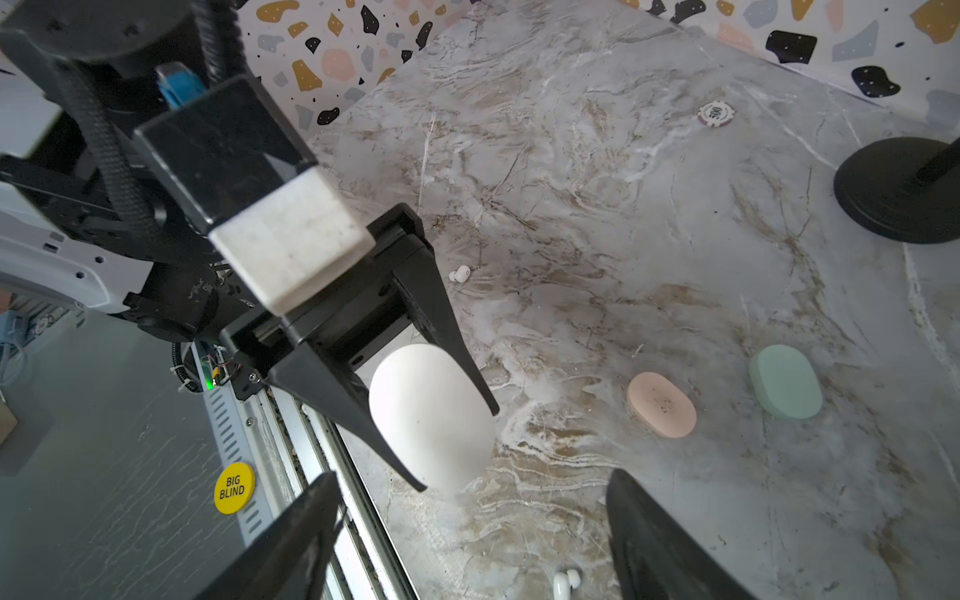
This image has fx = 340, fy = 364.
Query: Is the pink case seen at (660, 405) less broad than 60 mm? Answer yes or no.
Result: yes
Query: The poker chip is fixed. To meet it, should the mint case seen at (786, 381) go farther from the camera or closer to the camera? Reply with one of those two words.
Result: farther
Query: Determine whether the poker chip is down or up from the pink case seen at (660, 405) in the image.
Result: up
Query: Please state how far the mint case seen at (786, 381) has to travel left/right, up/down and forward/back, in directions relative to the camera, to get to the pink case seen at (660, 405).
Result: left: 101 mm, down: 23 mm and forward: 13 mm
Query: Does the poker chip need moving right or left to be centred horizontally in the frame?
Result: left
